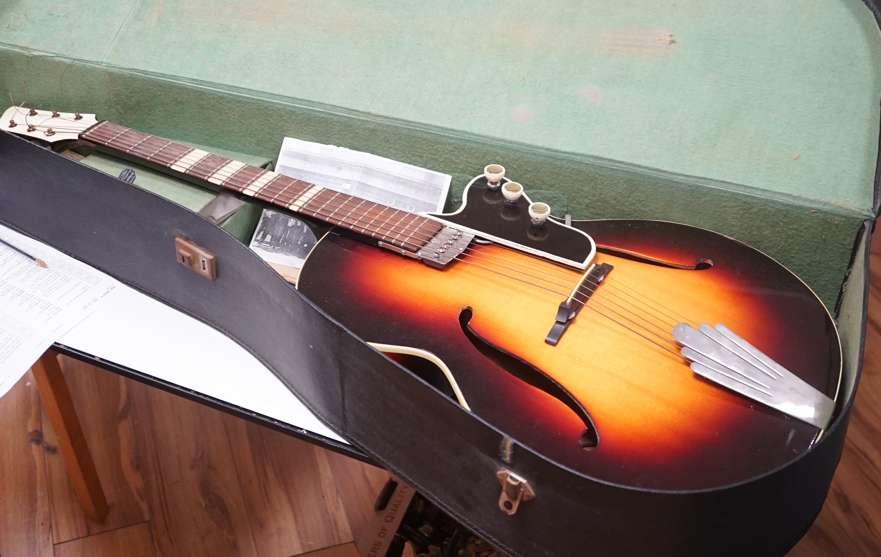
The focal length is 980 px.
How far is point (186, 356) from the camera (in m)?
0.943
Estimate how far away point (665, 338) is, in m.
0.875
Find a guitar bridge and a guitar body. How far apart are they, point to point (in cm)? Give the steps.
Guitar bridge: at (576, 300), depth ≈ 90.0 cm
Guitar body: at (602, 348), depth ≈ 86.7 cm
Difference across the image ≈ 4.5 cm
Depth difference = 90.0 − 86.7 = 3.3 cm
Distance = √(difference across the image² + depth difference²) = √(4.5² + 3.3²) = 5.6 cm
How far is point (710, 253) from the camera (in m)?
0.957
